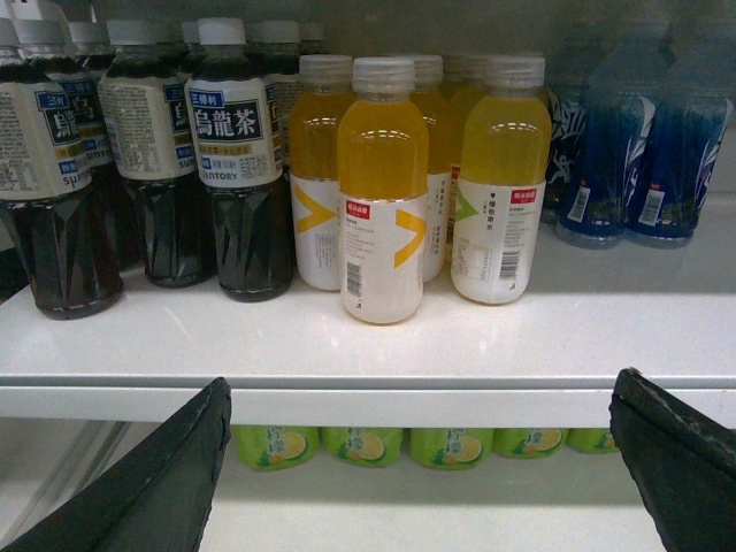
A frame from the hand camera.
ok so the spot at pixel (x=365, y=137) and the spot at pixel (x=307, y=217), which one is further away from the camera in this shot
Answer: The spot at pixel (x=307, y=217)
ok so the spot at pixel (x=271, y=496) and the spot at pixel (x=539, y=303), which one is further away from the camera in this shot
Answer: The spot at pixel (x=271, y=496)
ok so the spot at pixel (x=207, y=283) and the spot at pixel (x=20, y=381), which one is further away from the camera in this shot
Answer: The spot at pixel (x=207, y=283)
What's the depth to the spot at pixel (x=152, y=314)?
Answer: ~14.5 in
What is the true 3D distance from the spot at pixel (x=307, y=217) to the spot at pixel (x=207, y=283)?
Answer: ~4.8 in
